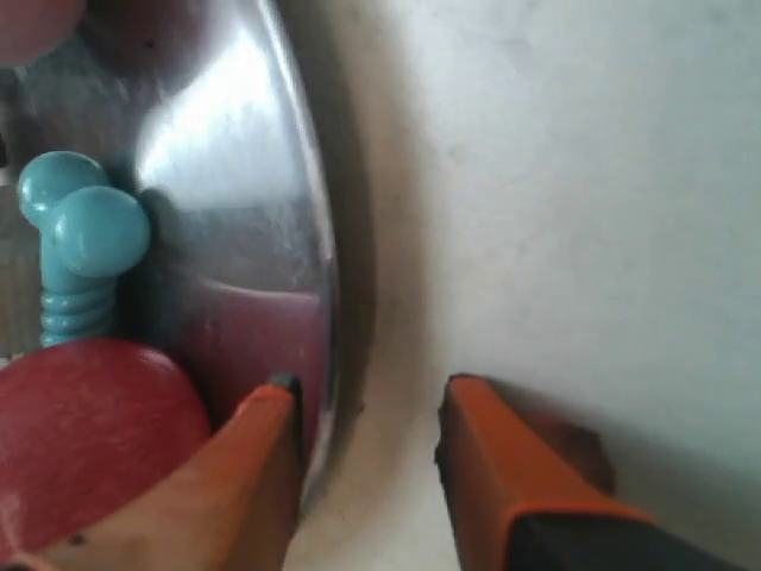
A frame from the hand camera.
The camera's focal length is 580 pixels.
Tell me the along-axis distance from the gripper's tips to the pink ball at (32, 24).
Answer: 10.5 centimetres
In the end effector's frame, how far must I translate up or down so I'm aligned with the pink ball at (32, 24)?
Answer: up 7.7 centimetres
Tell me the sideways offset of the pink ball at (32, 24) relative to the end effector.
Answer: left 11.0 centimetres
